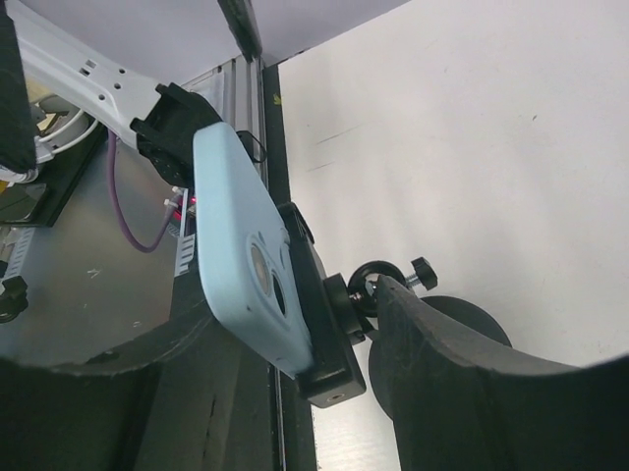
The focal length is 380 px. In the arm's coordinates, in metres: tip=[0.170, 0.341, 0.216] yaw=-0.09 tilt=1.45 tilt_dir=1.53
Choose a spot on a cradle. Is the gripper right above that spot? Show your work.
Cradle: at (324, 324)
Spot straight below the gripper: (312, 285)
Gap right in the image ≈ -0.001 m
Gap up in the image ≈ -0.011 m
Image right, in the arm's axes = (cos(yaw), sin(yaw)) = (cos(-0.09), sin(-0.09)) = (0.996, -0.090)
Image up, in the arm's axes = (-sin(yaw), cos(yaw)) = (0.090, 0.996)
Move = gap right × image right + gap up × image up = -0.001 × (0.996, -0.090) + (-0.011) × (0.090, 0.996) = (-0.002, -0.011) m
New position = tip + move = (0.170, 0.341) + (-0.002, -0.011) = (0.168, 0.330) m
Distance to move = √((-0.002)² + (-0.011)²) = 0.011 m
Lined up (within 0.02 m)? 0.011 < 0.02, so yes
